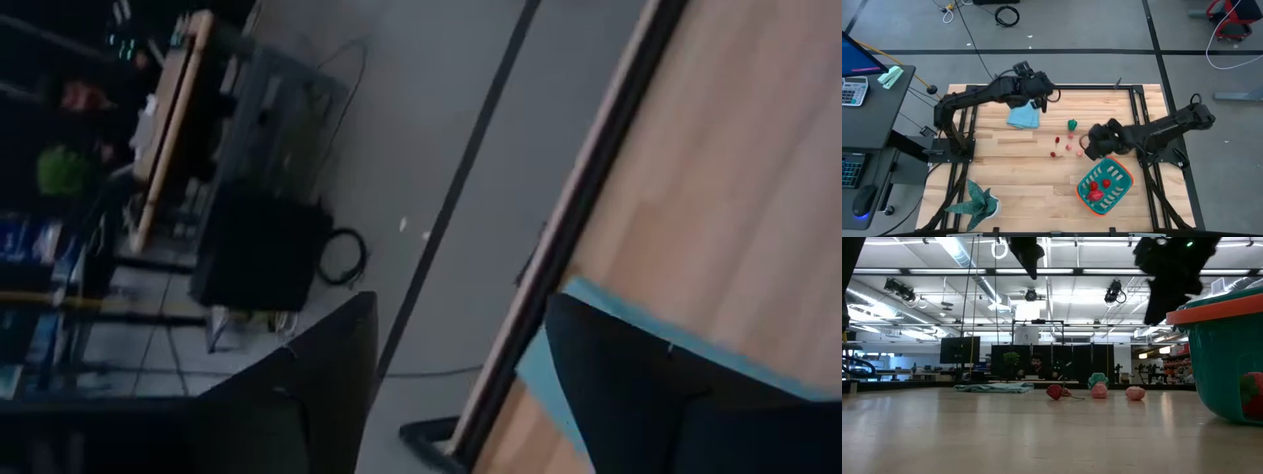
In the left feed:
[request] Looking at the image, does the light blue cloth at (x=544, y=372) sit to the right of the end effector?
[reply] yes
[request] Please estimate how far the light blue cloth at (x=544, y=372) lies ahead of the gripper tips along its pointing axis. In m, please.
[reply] 0.253 m
